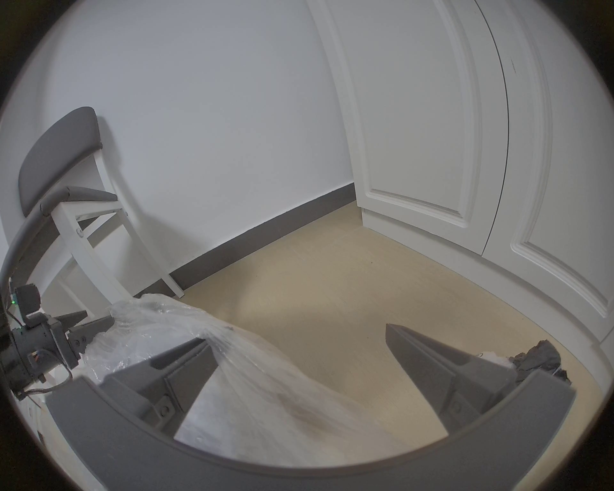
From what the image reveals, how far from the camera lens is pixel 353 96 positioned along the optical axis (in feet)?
1.049

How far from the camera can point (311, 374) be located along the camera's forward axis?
0.258 m

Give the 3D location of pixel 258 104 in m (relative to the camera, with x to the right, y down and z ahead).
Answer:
(-0.164, -0.481, 0.441)

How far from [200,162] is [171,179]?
0.112 metres

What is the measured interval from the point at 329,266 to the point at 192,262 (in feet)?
1.643

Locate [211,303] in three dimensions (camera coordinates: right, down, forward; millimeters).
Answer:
(-306, 185, 471)

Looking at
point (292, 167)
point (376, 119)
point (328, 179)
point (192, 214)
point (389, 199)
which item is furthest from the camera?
point (328, 179)

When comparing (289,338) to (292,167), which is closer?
(289,338)

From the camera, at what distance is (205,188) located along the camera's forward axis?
1.585ft

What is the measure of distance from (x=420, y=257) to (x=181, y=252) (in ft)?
2.582

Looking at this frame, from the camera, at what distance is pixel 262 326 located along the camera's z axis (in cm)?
36.9

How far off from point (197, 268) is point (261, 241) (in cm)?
27.3

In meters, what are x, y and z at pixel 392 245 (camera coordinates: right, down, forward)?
(0.266, -0.003, 0.480)

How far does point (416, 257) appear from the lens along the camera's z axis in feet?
1.350

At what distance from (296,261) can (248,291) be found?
178mm

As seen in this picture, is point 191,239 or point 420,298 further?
point 191,239

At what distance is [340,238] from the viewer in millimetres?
582

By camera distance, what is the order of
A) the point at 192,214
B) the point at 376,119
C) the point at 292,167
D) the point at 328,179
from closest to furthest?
1. the point at 376,119
2. the point at 192,214
3. the point at 292,167
4. the point at 328,179

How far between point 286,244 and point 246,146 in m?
0.383

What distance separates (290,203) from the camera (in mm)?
658

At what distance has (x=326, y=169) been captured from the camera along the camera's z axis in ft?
2.198

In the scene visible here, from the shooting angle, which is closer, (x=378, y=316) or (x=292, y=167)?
(x=378, y=316)

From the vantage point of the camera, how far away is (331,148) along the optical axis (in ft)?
2.097
